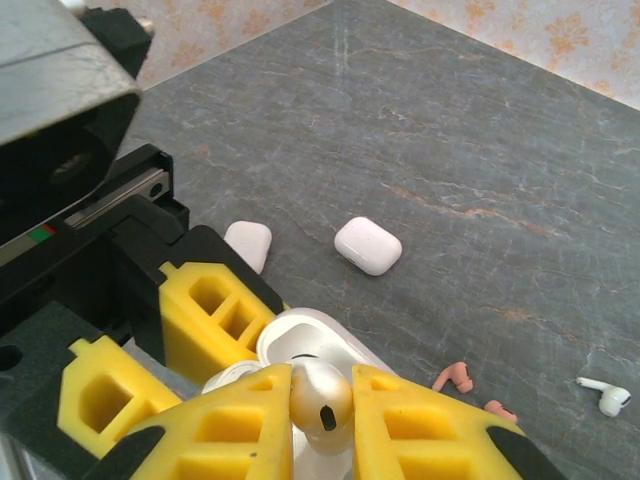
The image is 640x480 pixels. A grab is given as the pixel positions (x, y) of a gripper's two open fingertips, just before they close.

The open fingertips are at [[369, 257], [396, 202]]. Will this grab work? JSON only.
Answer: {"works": false, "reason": "finger_hits_object"}

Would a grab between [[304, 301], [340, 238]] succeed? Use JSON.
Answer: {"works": false, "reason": "finger_hits_object"}

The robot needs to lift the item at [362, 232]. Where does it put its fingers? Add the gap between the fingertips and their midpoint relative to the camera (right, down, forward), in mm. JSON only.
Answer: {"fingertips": [[336, 224], [401, 279]], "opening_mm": 86, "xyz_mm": [41, 13, 371]}

